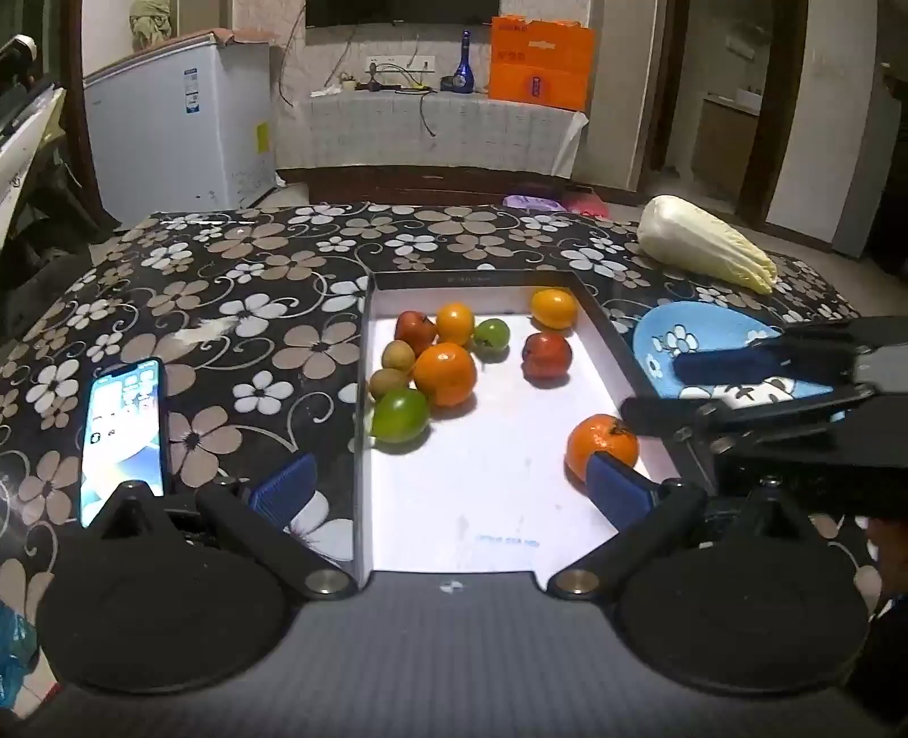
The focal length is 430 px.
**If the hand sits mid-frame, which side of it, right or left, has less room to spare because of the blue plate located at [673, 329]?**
right

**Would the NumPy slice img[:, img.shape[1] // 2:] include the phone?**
no

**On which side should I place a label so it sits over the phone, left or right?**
left

